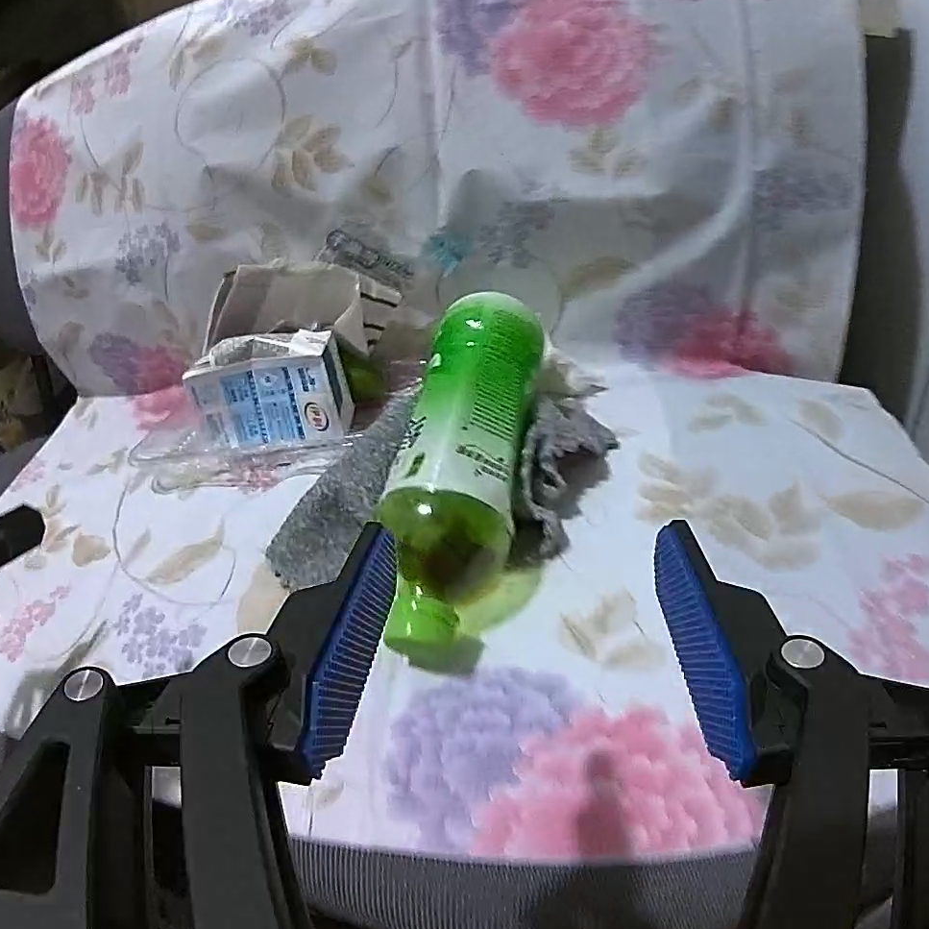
Which way should the crushed white carton at <267, 382> slide to reach the farther side edge of the photo, right or left?

right

To centre the grey cloth at <310, 548> in the next shot, should the wrist yaw right or left?

left

